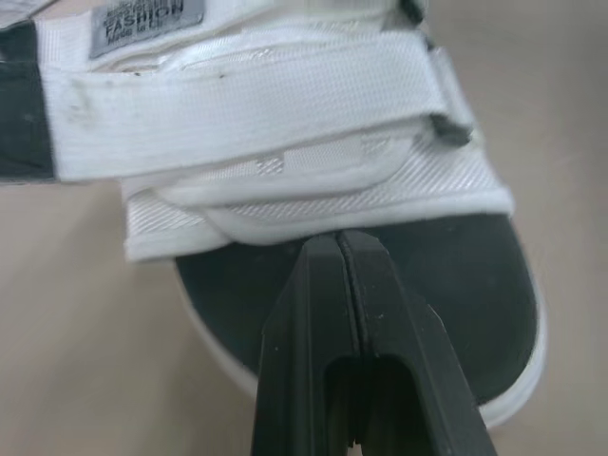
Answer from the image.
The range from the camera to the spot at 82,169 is 89 millimeters.
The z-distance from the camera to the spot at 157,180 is 101 millimeters.
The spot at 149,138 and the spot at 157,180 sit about 11 millimeters from each other.
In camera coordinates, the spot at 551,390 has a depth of 98 millimeters.
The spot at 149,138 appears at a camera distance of 96 millimeters.
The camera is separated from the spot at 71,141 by 87 millimeters.
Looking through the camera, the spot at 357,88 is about 97 millimeters away.
